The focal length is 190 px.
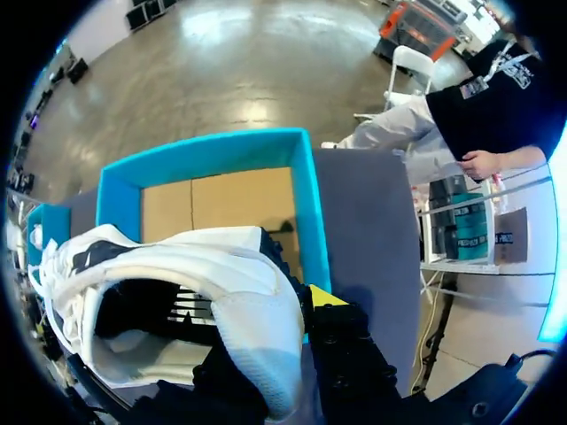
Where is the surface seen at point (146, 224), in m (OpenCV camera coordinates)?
(-0.330, 0.015, 0.315)

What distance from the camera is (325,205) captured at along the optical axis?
39.2 cm

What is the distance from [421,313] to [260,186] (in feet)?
5.692

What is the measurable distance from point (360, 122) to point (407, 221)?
1.311 metres

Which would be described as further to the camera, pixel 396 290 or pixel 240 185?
pixel 396 290

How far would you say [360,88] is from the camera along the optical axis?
147.1 centimetres

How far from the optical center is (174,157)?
24.5 cm

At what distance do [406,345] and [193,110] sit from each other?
1902mm

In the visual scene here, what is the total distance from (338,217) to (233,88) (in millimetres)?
1551

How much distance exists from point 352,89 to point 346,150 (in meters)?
1.557

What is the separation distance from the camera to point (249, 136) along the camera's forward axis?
245 mm

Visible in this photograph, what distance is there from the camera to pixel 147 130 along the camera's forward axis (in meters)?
1.098

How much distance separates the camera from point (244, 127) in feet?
4.037

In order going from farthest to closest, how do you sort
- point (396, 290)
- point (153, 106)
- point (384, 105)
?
point (384, 105) > point (153, 106) > point (396, 290)

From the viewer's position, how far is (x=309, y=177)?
24.6 centimetres

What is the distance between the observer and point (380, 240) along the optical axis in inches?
15.72

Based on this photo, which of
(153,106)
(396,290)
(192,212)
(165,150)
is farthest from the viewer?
(153,106)

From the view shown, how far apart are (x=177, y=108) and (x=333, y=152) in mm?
1560

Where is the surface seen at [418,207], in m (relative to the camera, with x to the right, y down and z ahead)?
(0.907, -0.076, 1.167)

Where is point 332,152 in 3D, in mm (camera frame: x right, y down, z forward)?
(85, -151, 410)

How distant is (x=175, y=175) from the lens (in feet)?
1.022

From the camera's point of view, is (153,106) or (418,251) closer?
(418,251)

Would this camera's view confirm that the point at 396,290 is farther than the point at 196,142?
Yes
